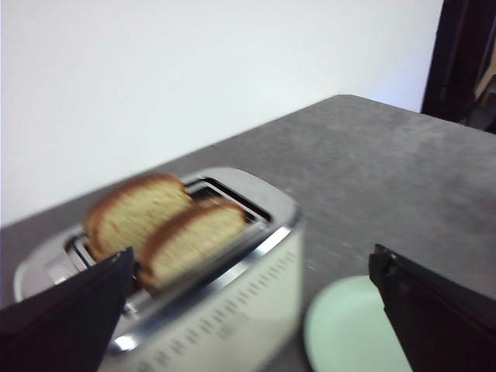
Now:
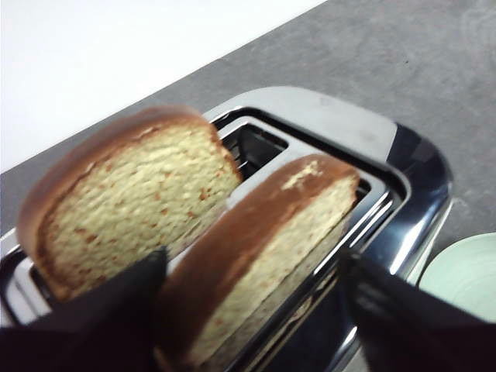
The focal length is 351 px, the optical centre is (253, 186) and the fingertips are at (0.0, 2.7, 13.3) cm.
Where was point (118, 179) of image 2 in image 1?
[133, 201]
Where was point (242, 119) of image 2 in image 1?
[204, 184]
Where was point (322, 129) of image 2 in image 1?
[241, 191]
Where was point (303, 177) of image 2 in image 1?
[211, 204]
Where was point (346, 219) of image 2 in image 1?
[241, 233]
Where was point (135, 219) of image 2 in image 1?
[137, 224]
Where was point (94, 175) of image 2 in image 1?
[122, 198]
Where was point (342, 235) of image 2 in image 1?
[237, 241]
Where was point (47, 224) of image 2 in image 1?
[99, 217]
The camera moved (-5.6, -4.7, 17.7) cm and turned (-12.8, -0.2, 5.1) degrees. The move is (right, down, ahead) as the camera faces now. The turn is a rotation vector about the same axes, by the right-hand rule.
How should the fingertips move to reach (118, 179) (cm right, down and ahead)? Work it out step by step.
In image 1: (133, 201)
Lens distortion: small
Corrected for the turn = (133, 201) rotated by (12.8, 0.2, -5.1) degrees = (131, 133)
Shift in y = 133 - 179 = -46 px
Pixels from centre = 133 - 186 = -53 px
Depth = (focal length * move down - pixels from centre * move ahead) / shift = (351 * (-4.7) - (-53) * 17.7) / (-46) = (-1649.7 - (-938.1)) / (-46) = -711.6 / (-46) = 15.5 cm
Right of the camera = (x - centre x) * depth / focal length = (118 - 253) * 15.5 / 351 = -6.0 cm
Down from the camera = (y - centre y) * depth / focal length = (179 - 186) * 15.5 / 351 = -0.3 cm
From the fingertips = (right, down, depth) - fingertips = (-6.0, -0.3, 15.5) - (0.0, 2.7, 13.3) = (-6.0, -3.0, 2.2) cm
Between the fingers? no
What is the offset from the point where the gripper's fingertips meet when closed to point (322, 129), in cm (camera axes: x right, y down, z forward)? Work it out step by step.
In image 1: (241, 191)
Lens distortion: small
Corrected for the turn = (241, 191) rotated by (12.8, 0.2, -5.1) degrees = (239, 113)
Shift in x = 239 - 322 = -83 px
Pixels from centre = 239 - 253 = -14 px
Depth = (focal length * move right - pixels from centre * move ahead) / shift = (351 * (-5.6) - (-14) * 17.7) / (-83) = (-1965.6 - (-247.8)) / (-83) = -1717.8 / (-83) = 20.7 cm
Right of the camera = (x - centre x) * depth / focal length = (322 - 253) * 20.7 / 351 = 4.1 cm
Down from the camera = (y - centre y) * depth / focal length = (129 - 186) * 20.7 / 351 = -3.4 cm
From the fingertips = (right, down, depth) - fingertips = (4.1, -3.4, 20.7) - (0.0, 2.7, 13.3) = (4.1, -6.1, 7.4) cm
Between the fingers? no
